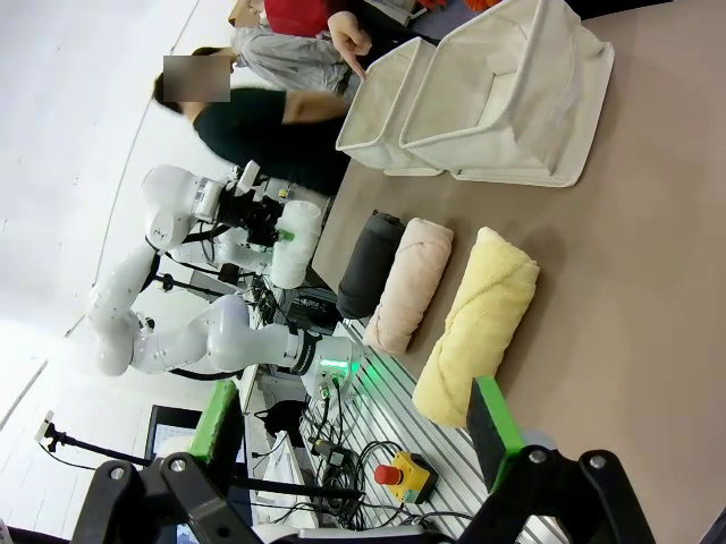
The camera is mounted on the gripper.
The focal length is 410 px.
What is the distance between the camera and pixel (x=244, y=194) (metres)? Roughly 0.807 metres from the viewpoint.
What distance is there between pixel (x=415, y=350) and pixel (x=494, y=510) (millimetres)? I'd say 558 millimetres.
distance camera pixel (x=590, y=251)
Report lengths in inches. It's about 15.5 inches away.
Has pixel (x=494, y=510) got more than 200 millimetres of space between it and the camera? No
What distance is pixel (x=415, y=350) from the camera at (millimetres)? The camera is 632 millimetres from pixel (x=415, y=350).
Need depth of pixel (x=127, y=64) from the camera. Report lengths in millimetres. 3662 millimetres or so.
